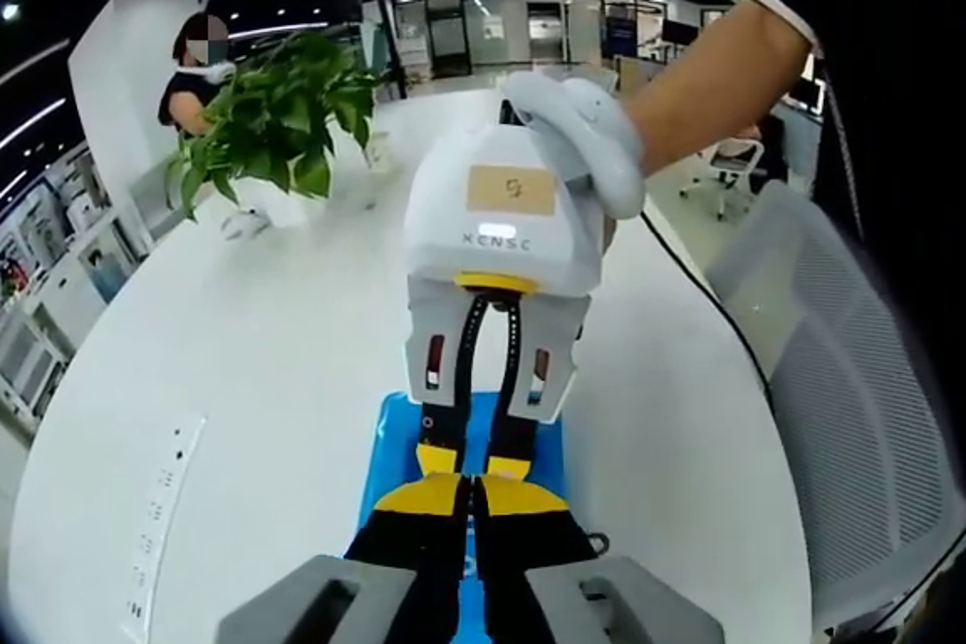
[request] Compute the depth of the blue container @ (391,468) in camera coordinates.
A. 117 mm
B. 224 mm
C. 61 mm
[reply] B.
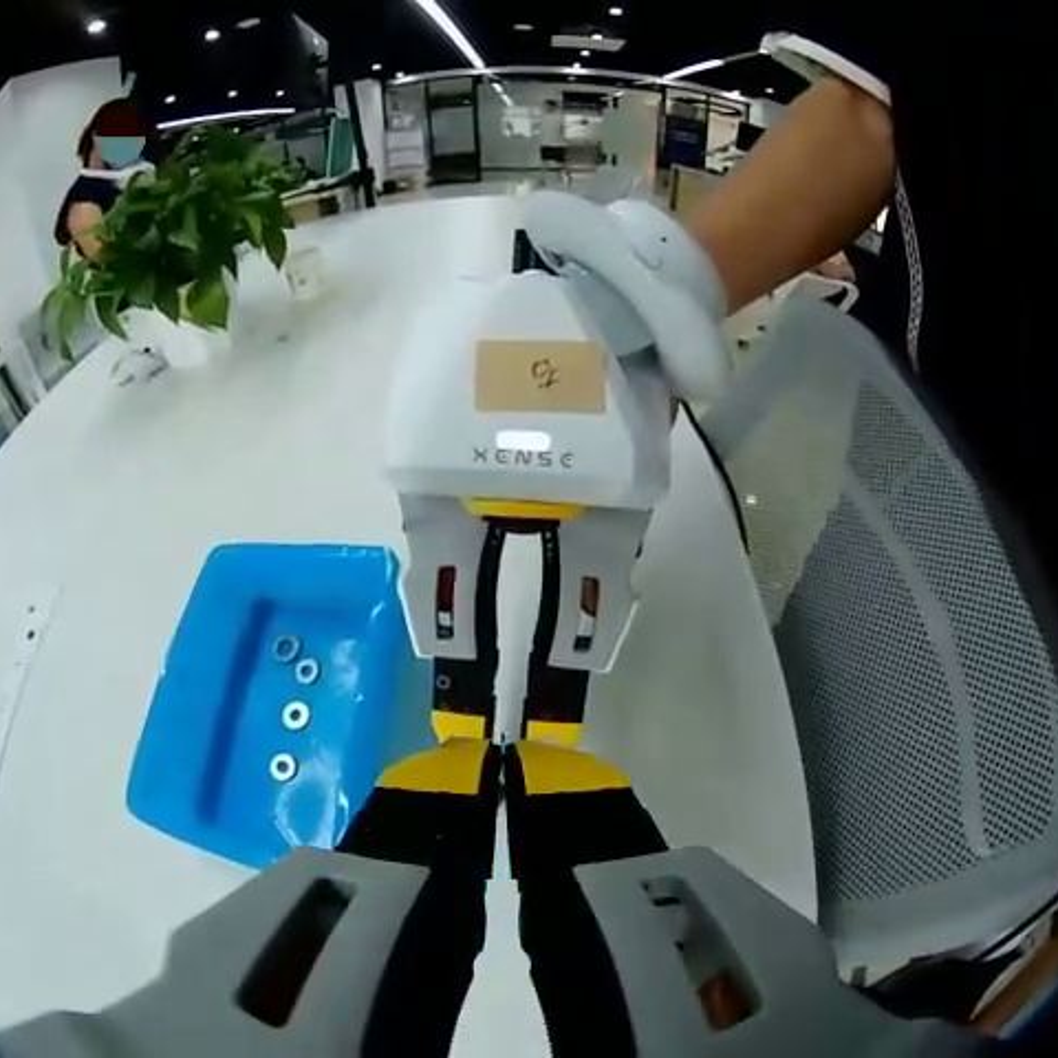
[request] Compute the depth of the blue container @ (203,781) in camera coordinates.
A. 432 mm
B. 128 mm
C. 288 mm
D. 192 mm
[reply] D.
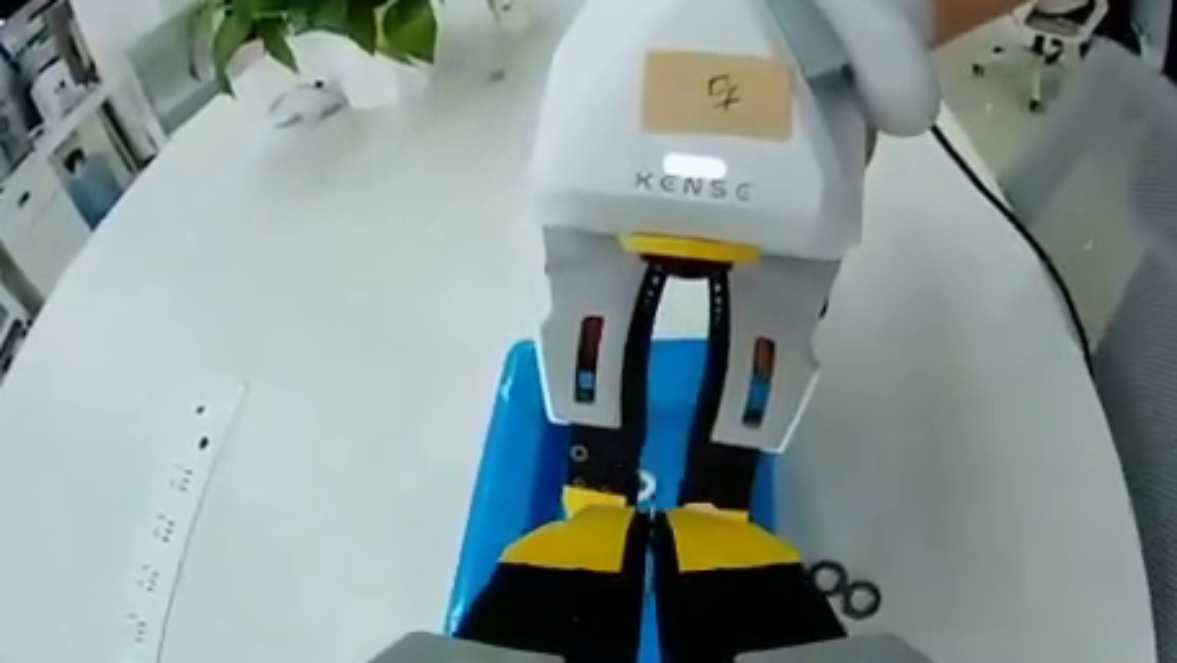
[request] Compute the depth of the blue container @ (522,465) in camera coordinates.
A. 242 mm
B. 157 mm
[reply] A.
